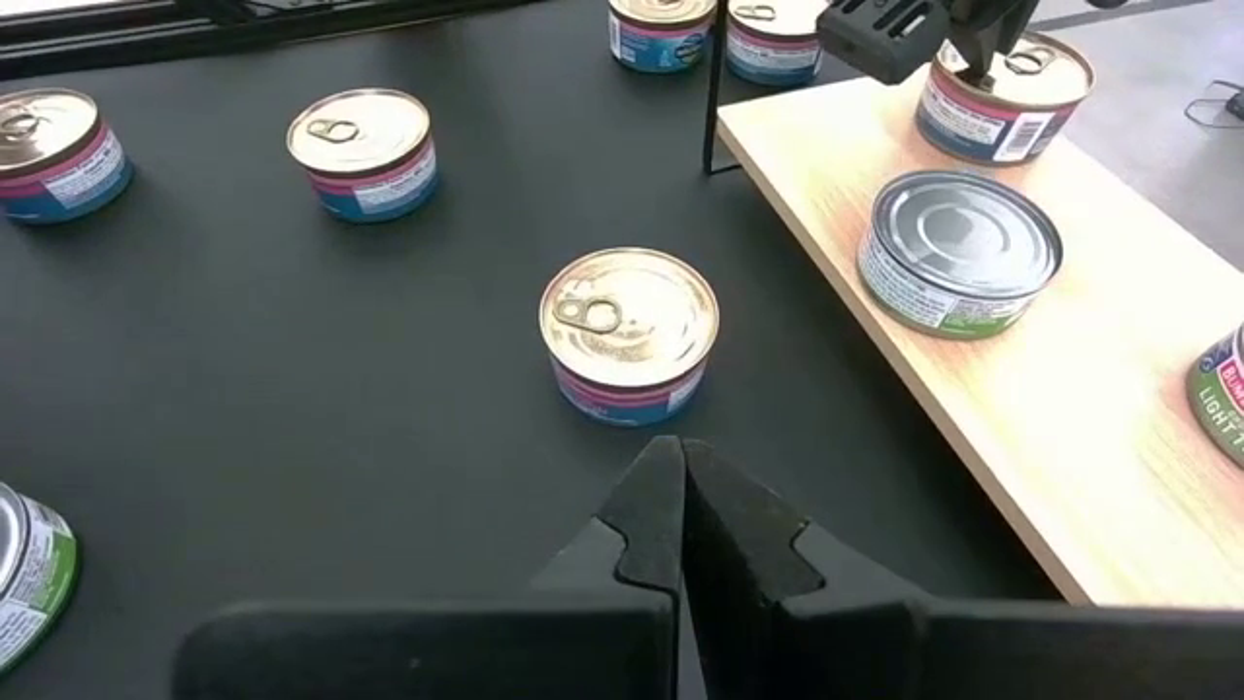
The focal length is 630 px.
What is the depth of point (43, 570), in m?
0.25
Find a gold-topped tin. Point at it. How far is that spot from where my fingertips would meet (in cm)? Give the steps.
Where the fingertips would meet: at (684, 460), depth ~ 10.9 cm
Gold-topped tin: at (626, 331), depth ~ 29.7 cm
Ahead = object depth - fingertip depth = 29.7 - 10.9 = 18.8 cm
Right of the fingertips ~ -0.9 cm
Down from the fingertips ~ -2.9 cm
Total distance = sqrt(ahead**2 + right**2 + down**2) = sqrt(18.8**2 + (-0.9)**2 + (-2.9)**2) = 19.0 cm
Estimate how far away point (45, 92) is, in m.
0.41
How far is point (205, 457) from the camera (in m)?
0.30
